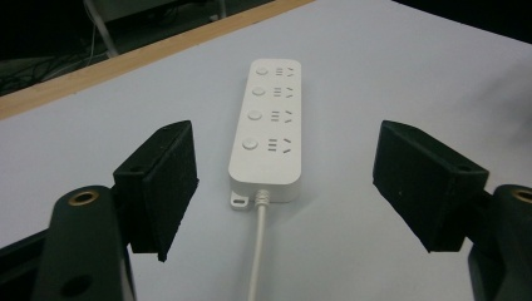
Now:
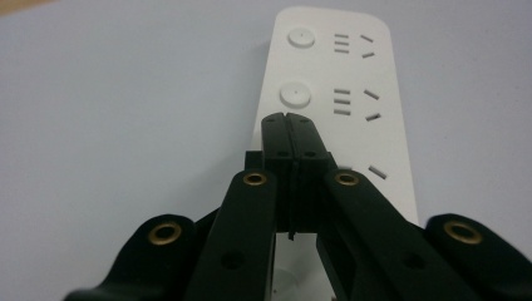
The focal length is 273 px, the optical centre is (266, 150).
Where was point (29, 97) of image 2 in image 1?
[139, 106]
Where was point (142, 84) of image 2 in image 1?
[190, 97]
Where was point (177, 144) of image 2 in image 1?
[209, 119]
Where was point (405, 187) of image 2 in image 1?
[298, 116]
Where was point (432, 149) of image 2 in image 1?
[324, 113]
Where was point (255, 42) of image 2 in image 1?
[243, 76]
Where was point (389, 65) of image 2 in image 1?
[298, 78]
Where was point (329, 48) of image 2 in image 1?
[273, 73]
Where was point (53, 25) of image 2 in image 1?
[142, 76]
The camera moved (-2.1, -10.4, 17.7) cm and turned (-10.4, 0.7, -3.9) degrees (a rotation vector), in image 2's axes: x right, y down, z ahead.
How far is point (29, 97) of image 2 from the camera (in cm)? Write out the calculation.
Match in image 1: (139, 106)
Lens distortion: small
Corrected for the turn = (139, 106) rotated by (10.4, -0.7, 3.9) degrees = (134, 43)
Disparity in x = 134 - 29 = 105 px
Pixels from centre = 134 - 266 = -132 px
Depth = (focal length * move right - pixels from centre * move ahead) / disparity = (273 * (-2.1) - (-132) * 17.7) / 105 = (-573.3 - (-2336.4)) / 105 = 1763.1 / 105 = 16.8 cm
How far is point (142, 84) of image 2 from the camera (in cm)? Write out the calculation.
Match in image 1: (190, 97)
Lens distortion: small
Corrected for the turn = (190, 97) rotated by (10.4, -0.7, 3.9) degrees = (188, 37)
Disparity in y = 37 - 84 = -47 px
Pixels from centre = 37 - 150 = -113 px
Depth = (focal length * move down - pixels from centre * move ahead) / disparity = (273 * (-10.4) - (-113) * 17.7) / (-47) = (-2839.2 - (-2000.1)) / (-47) = -839.1 / (-47) = 17.9 cm
